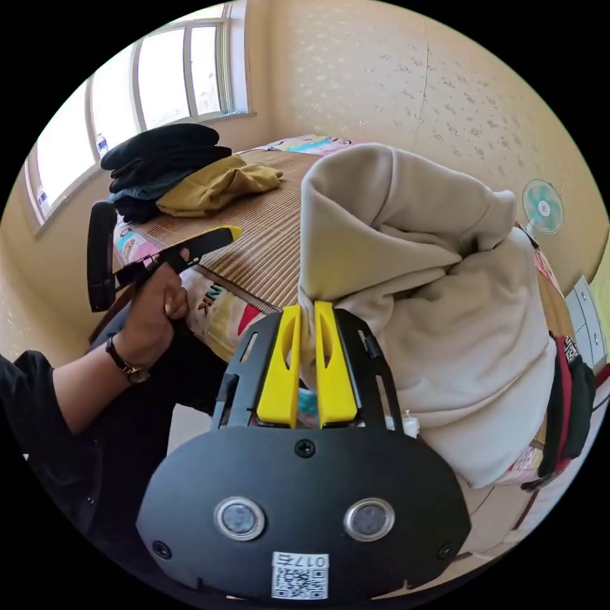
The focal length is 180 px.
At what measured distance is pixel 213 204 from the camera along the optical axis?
0.41 metres

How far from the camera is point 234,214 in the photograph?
435mm

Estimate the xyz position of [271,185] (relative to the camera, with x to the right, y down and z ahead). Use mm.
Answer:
(-118, -427, 511)

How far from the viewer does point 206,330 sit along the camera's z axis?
0.839ft

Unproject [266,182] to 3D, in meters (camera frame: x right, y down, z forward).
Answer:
(-0.132, -0.432, 0.498)

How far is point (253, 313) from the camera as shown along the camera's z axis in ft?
0.83

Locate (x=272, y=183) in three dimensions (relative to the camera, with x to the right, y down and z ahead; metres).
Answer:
(-0.113, -0.438, 0.514)

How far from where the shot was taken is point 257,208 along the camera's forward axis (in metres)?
0.45

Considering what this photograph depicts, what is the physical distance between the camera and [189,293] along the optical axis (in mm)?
271

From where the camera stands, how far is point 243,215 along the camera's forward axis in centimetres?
42.9

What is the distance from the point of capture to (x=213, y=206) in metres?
0.41

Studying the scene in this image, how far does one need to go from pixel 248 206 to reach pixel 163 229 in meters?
0.29

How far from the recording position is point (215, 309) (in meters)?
0.26
